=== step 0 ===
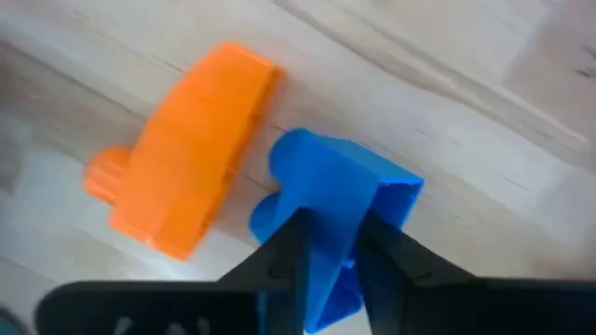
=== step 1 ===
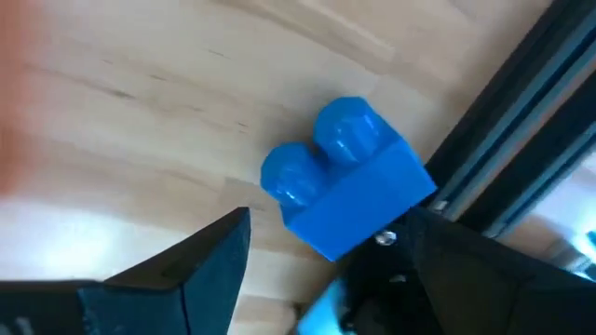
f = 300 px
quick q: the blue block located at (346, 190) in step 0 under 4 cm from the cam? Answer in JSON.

{"value": false}

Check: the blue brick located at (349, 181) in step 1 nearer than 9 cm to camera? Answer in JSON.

{"value": false}

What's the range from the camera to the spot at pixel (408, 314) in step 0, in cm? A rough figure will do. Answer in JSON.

{"value_cm": 6}

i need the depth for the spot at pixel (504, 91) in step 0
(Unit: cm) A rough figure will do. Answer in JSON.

{"value_cm": 13}

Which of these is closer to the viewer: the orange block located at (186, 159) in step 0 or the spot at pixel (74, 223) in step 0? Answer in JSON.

{"value": "orange block located at (186, 159) in step 0"}

